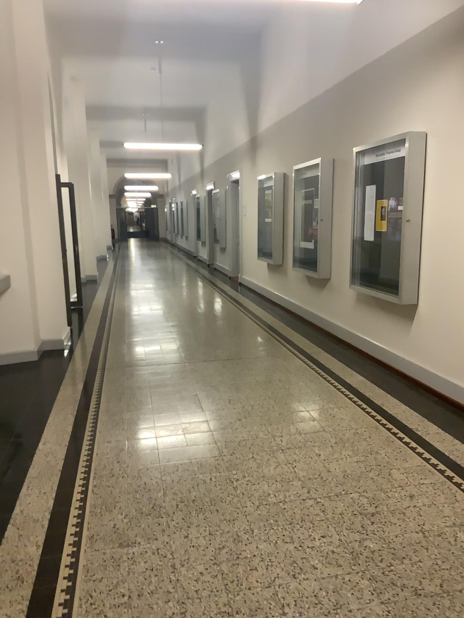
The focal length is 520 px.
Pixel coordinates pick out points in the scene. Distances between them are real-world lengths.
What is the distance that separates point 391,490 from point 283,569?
924 mm

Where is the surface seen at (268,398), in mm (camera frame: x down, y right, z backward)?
(809, 313, -4336)

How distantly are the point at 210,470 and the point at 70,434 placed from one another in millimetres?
1159

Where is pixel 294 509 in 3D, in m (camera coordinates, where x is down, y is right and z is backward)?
(1.09, 0.33, -2.70)

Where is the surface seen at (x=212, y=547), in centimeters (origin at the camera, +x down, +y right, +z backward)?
(114, -8, -239)

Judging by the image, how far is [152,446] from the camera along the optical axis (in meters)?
3.45

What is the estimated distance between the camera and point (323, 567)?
2.27 m

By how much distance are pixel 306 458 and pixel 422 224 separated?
2357mm

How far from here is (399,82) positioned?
461 centimetres

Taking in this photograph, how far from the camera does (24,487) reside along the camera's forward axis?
2.95m

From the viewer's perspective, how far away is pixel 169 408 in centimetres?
414

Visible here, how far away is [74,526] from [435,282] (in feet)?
11.1

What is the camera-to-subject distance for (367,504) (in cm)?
273

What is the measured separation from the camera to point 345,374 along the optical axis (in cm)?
489

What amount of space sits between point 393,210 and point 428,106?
3.12 ft

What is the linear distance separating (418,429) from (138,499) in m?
2.02

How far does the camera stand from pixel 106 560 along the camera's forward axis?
232 centimetres

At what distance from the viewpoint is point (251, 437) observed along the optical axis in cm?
359
